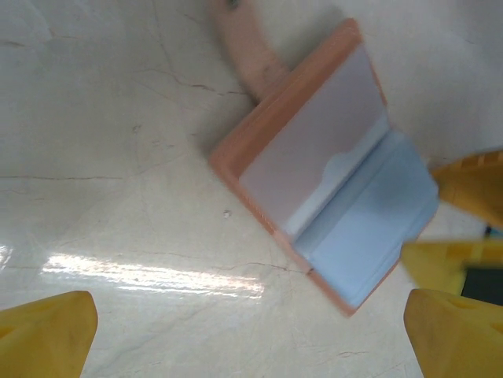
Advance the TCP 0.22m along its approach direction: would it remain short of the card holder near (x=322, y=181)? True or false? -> false
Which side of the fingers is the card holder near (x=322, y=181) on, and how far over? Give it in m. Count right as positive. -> 0.043
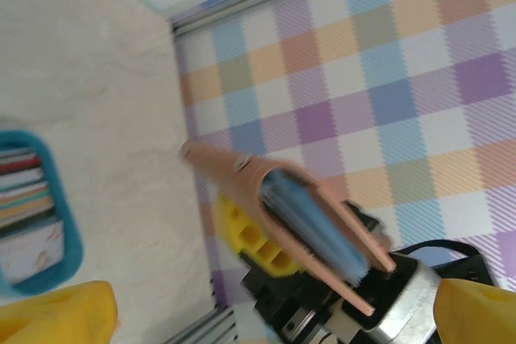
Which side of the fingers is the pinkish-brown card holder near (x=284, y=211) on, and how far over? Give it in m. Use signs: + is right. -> 0.004
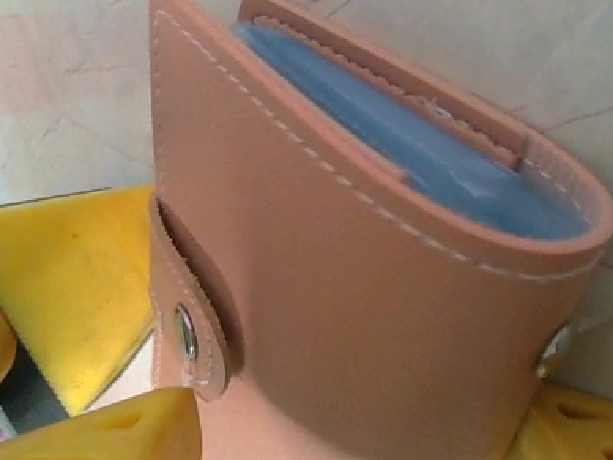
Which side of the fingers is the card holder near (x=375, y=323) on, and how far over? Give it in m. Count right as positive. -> 0.003
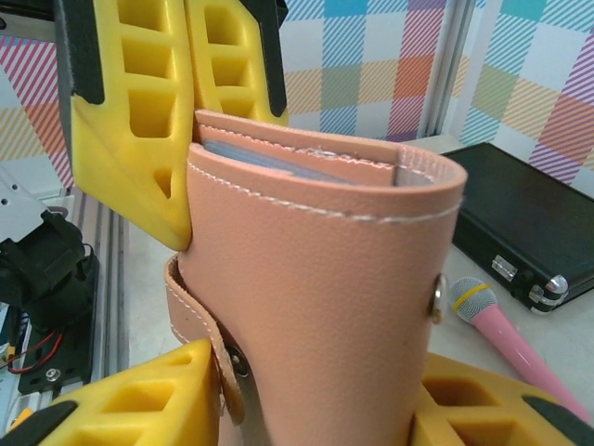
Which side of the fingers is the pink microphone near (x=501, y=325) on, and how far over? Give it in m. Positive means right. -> 0.229
